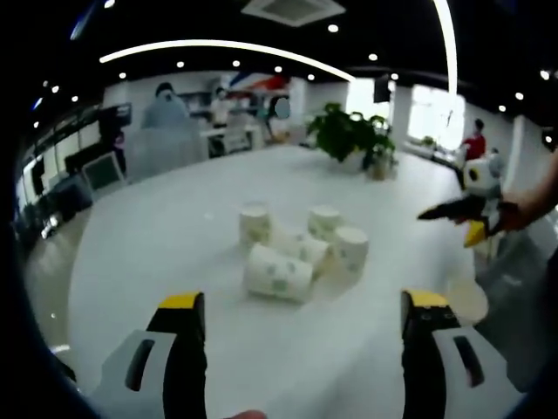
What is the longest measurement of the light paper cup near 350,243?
about 7.2 centimetres
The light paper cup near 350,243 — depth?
about 23.9 centimetres
